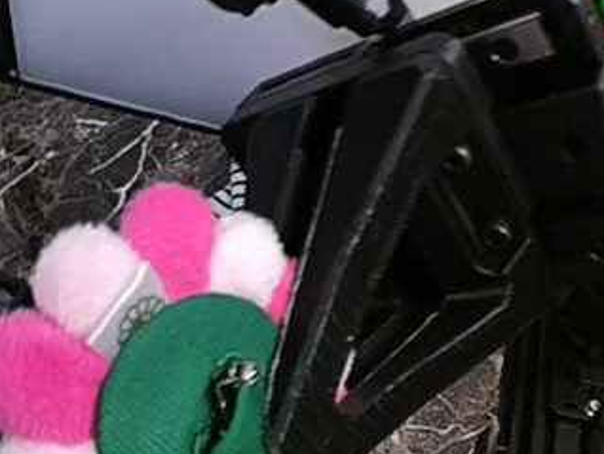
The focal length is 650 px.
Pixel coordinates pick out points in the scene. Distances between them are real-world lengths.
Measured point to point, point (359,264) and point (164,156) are 586 millimeters apart.
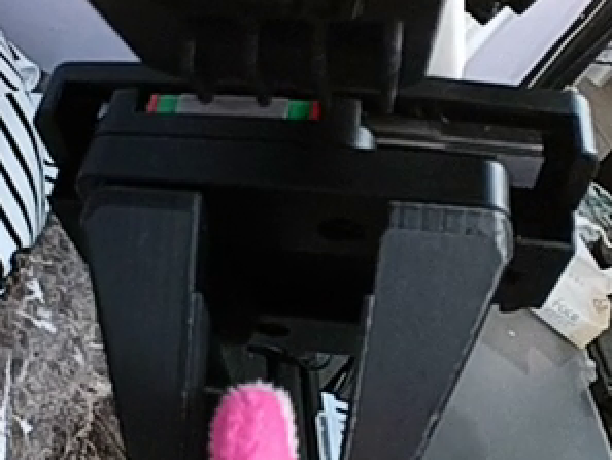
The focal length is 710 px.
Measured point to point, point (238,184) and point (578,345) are 842 millimeters apart.
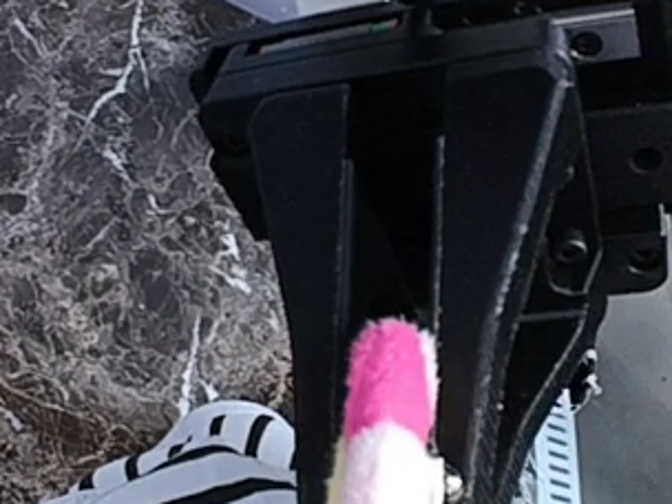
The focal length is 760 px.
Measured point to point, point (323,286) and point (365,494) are 43 millimeters apart.
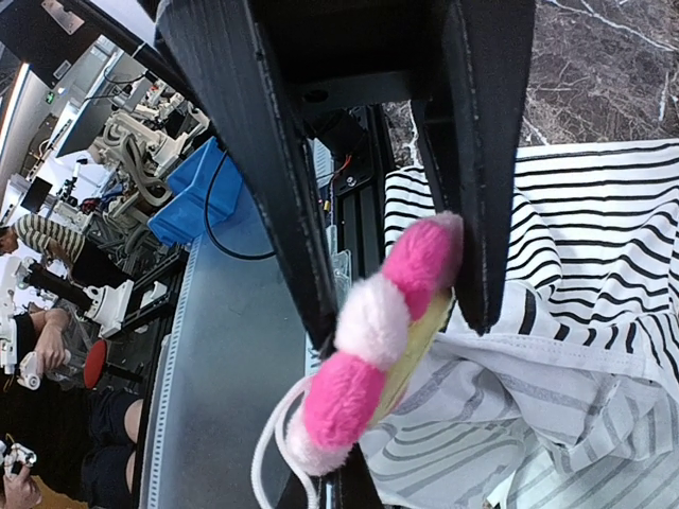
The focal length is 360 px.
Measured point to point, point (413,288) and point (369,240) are 380 millimeters apart.
